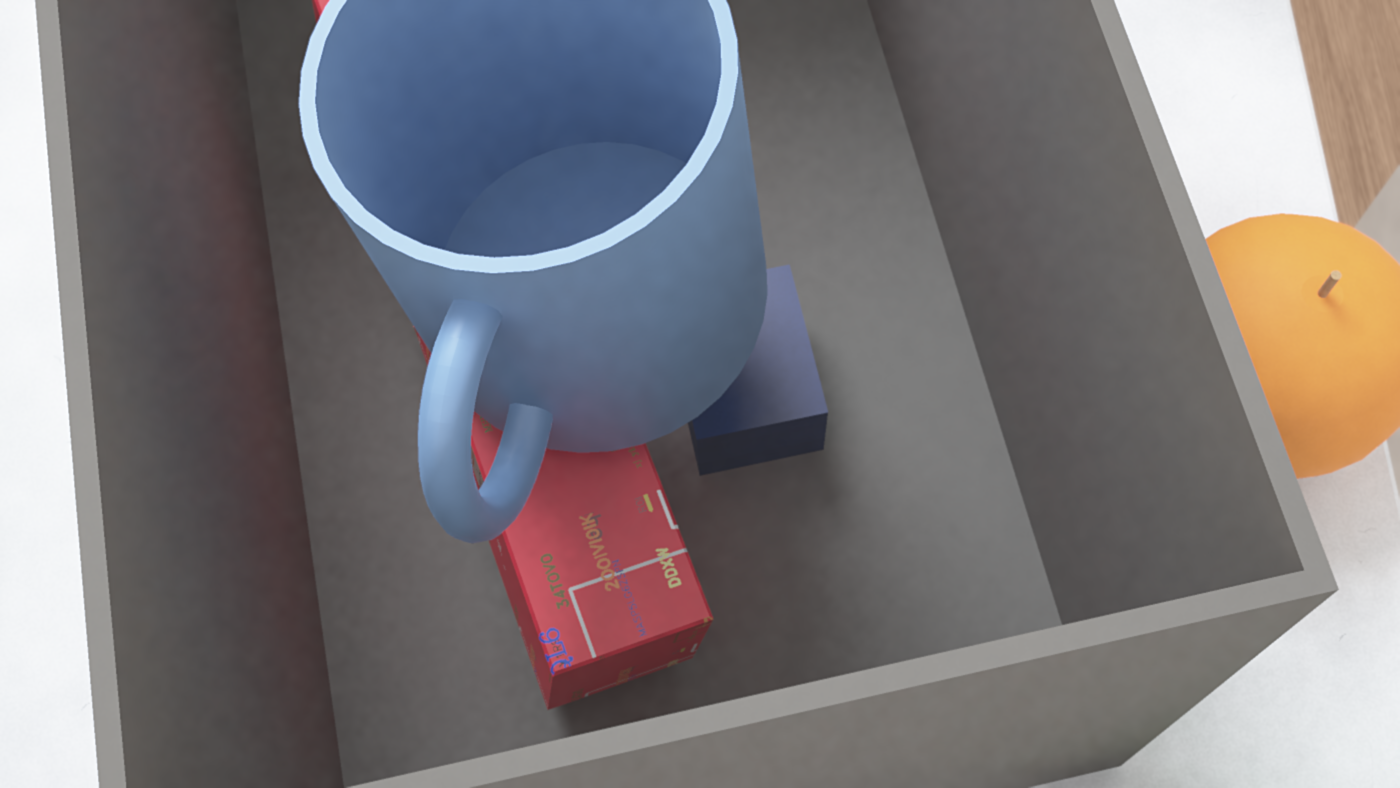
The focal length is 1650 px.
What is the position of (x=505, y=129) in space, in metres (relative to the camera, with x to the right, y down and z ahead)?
(-0.046, -0.063, 0.392)

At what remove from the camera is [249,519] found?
38.4cm

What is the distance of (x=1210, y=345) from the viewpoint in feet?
0.946

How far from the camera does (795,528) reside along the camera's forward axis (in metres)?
0.448

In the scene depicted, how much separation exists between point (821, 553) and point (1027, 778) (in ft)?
0.264

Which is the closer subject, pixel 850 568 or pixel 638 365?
pixel 638 365

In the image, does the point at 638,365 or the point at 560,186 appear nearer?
the point at 638,365

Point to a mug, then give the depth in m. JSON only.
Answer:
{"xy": [534, 176], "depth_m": 0.407}

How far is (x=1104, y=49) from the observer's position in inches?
12.18

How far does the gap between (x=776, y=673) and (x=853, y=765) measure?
10.9 centimetres

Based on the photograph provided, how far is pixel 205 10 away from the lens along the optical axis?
464 millimetres

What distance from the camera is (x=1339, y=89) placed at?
1518mm

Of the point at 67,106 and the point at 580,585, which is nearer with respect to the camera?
the point at 67,106

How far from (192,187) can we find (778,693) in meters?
0.215

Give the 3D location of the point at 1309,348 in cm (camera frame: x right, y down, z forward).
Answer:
(14.7, -1.1, 39.9)

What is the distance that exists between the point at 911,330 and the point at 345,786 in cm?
19.7

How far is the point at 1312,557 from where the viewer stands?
0.269 metres

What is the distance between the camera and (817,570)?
1.454 feet
